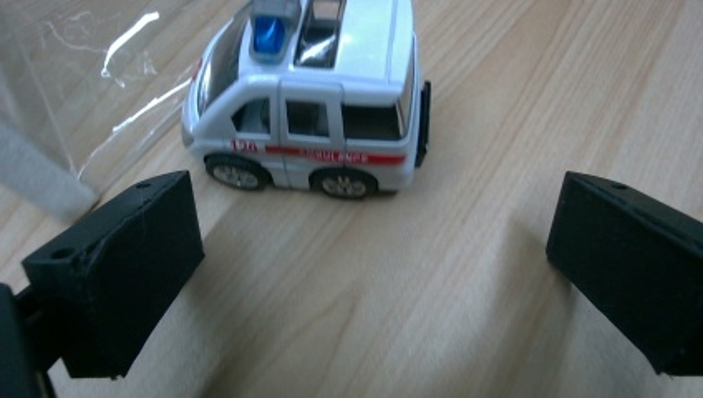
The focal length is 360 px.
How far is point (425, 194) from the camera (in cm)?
10.2
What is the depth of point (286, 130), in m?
0.08
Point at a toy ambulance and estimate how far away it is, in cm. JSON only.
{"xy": [310, 100], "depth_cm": 7.5}
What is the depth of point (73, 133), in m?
0.11
